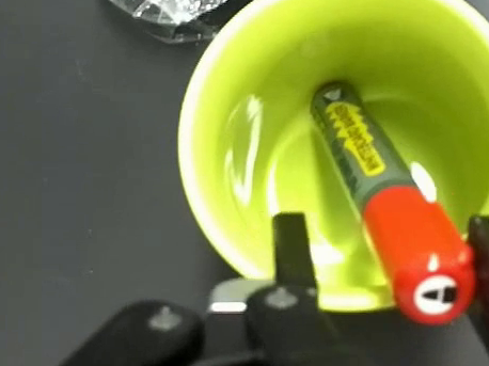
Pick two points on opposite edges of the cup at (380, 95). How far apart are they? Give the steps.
Actual span: about 8.5 cm
Edge pixels: (226, 260), (467, 3)
Span in the image = sqrt((467 - 226)^2 + (260 - 3)^2) = 352 px
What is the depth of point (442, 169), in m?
0.267
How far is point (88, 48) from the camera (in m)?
0.323
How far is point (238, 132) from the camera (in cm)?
24.4
